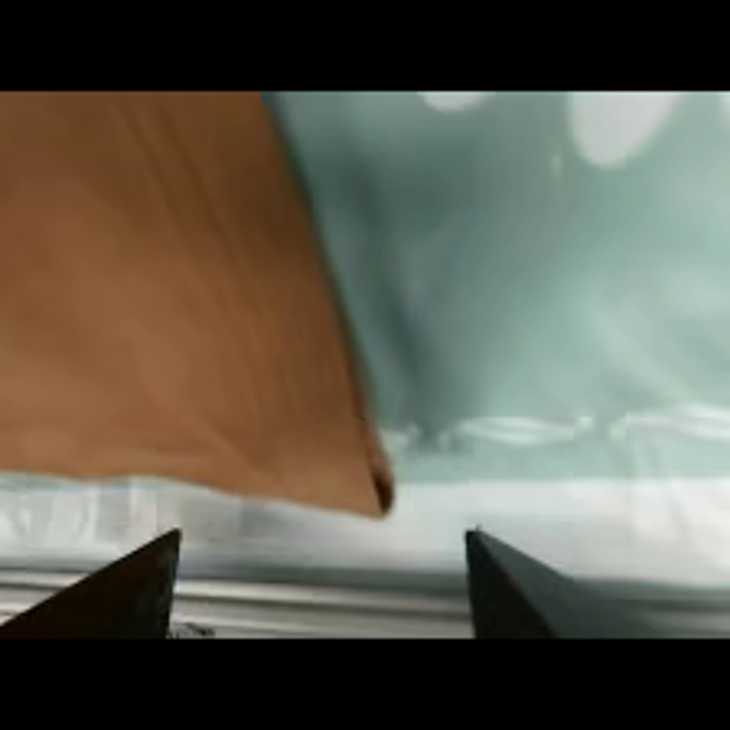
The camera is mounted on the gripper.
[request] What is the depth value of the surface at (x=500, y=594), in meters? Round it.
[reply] That's 0.17 m.
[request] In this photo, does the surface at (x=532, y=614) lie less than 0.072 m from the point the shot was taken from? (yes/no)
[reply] No
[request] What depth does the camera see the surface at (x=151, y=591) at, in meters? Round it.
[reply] I'd estimate 0.17 m.
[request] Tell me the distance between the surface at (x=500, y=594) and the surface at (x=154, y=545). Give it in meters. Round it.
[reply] My estimate is 0.08 m.
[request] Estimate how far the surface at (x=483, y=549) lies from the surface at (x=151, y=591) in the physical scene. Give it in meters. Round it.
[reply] Best guess: 0.08 m.
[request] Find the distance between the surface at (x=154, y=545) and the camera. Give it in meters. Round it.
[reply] About 0.18 m from the camera.
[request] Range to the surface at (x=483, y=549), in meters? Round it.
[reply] Roughly 0.18 m from the viewpoint.
